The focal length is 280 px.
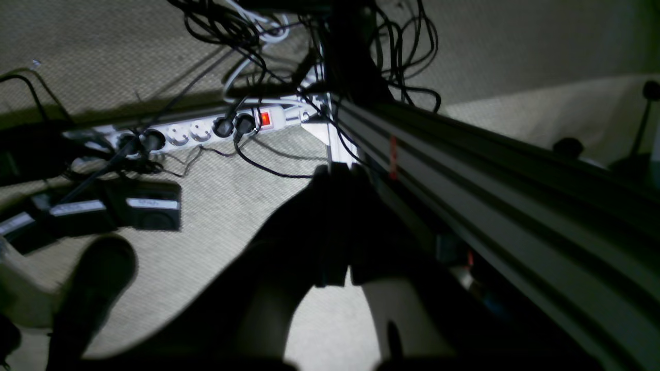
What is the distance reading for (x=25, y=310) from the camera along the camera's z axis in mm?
793

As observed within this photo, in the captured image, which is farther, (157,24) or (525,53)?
(525,53)

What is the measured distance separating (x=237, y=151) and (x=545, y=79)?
3.305 ft

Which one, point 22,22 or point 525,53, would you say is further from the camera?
point 525,53

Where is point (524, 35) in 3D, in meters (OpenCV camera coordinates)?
(0.563, -0.458, 0.828)

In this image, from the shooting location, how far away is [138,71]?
2.075 feet

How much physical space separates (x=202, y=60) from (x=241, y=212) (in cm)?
42.6

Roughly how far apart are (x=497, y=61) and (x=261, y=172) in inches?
31.12

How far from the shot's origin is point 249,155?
2.629ft

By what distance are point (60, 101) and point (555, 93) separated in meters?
1.416

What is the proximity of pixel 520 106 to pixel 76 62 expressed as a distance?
4.053ft

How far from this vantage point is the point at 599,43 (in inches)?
35.20

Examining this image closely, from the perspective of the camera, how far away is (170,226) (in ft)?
2.569

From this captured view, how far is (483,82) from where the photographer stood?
0.871 meters

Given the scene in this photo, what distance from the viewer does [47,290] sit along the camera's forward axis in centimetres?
78.5

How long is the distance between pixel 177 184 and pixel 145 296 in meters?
0.415

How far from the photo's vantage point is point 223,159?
78.0 centimetres

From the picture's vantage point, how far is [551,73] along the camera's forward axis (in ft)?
2.984

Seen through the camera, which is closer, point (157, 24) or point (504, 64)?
point (157, 24)

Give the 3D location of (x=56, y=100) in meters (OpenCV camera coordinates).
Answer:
(-0.628, -0.198, 0.620)

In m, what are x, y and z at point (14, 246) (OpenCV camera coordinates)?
(-0.822, 0.149, 0.698)
